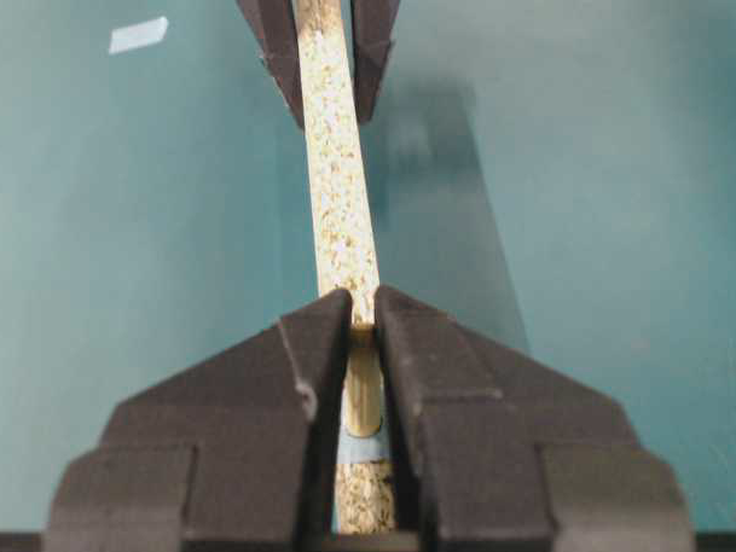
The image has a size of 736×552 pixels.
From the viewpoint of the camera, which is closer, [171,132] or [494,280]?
[494,280]

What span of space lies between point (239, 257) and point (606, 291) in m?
0.13

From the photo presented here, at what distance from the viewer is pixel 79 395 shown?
0.26m

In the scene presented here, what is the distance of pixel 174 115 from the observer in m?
0.34

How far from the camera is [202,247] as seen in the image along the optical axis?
0.954 ft

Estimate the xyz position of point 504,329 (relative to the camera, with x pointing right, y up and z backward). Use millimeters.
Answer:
(44, -17, -251)

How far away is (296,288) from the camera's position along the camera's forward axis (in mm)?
272

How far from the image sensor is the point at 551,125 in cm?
30.4

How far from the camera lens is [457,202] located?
28.9cm

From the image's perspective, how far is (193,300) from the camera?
27.7cm

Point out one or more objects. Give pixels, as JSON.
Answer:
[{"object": "rod", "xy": [363, 389]}]

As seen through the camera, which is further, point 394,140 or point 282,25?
point 394,140

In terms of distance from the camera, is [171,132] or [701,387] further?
[171,132]

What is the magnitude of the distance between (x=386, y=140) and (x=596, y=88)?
0.09 meters

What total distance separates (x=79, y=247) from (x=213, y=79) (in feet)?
0.32

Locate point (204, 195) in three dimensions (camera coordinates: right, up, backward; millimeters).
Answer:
(-64, 32, -305)

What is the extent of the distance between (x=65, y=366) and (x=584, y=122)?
0.21 metres

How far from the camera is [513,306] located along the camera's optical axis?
256 mm
